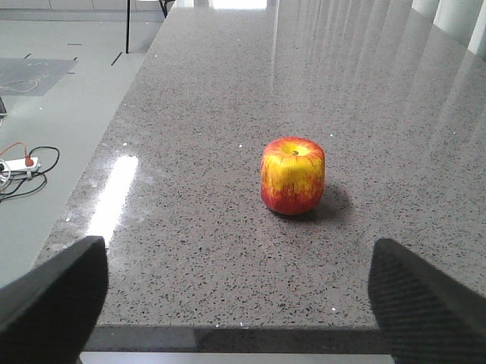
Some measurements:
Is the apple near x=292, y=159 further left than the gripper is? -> nope
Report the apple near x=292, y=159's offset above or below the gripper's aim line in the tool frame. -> down: 4.4 centimeters
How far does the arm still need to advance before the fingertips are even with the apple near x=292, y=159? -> 22.4 centimeters
